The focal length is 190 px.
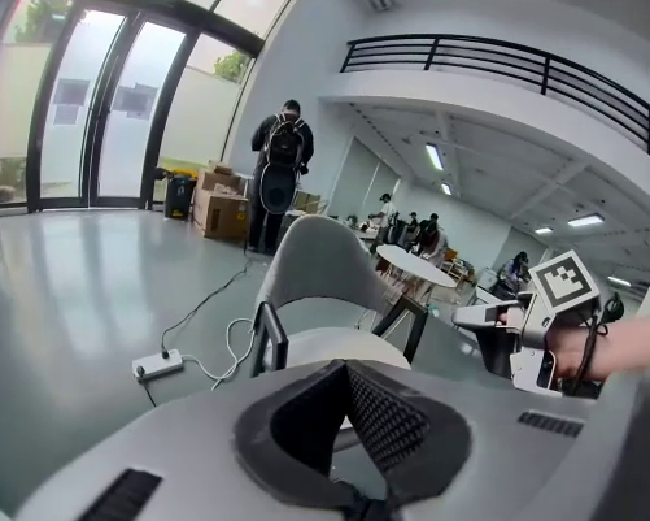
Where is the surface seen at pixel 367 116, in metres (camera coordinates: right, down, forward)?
(0.824, -2.955, 3.436)

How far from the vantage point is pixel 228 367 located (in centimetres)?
81.8

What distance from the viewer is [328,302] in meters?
1.687

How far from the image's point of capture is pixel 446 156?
3450 mm

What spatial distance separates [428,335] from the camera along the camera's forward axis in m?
1.616

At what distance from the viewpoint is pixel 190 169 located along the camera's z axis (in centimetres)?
224.2

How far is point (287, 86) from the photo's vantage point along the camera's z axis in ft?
7.795

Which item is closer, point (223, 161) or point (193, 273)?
point (193, 273)

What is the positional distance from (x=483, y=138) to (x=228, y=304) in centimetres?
387.4

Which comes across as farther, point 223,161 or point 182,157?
point 223,161

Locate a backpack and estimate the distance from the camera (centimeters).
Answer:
[280,168], 190.4 centimeters

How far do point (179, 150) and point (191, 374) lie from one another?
9.159ft

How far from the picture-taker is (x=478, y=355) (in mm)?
1506

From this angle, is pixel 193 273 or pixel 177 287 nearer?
pixel 177 287

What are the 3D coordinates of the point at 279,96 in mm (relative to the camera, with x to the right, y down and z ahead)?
(-706, -2404, 2399)

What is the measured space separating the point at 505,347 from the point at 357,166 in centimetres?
485.9

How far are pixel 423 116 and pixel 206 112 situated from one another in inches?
126.57

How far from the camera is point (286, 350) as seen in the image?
11.83 inches
